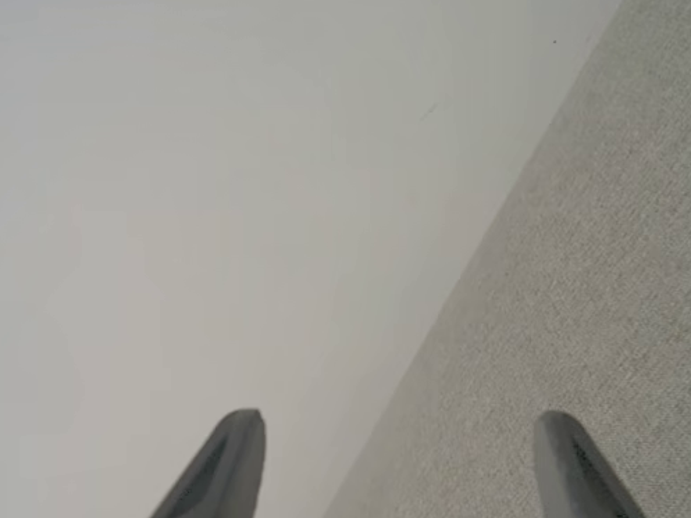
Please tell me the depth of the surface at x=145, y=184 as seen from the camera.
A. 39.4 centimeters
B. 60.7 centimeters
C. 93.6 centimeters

B.

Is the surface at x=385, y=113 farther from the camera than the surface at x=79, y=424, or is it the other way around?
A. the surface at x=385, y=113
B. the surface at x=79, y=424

B.

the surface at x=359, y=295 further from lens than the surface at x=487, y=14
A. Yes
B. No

A.

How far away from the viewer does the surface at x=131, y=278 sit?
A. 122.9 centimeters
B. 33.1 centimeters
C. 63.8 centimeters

C.

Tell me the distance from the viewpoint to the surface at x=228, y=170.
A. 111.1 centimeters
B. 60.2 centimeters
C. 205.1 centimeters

B.

